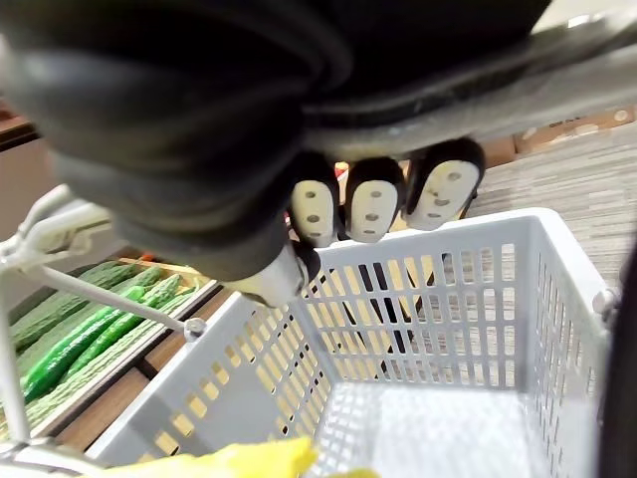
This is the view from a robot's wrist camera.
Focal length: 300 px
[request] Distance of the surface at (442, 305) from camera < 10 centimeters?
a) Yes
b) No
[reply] b
